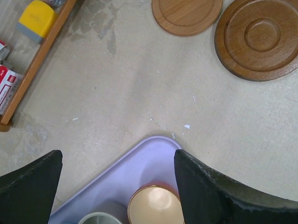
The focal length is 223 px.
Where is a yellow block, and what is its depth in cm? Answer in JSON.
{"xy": [37, 19], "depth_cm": 30.6}
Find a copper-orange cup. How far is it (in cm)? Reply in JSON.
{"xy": [156, 213], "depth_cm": 27.2}
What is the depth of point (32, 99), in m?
0.336
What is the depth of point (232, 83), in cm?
28.0
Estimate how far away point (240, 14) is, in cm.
26.9
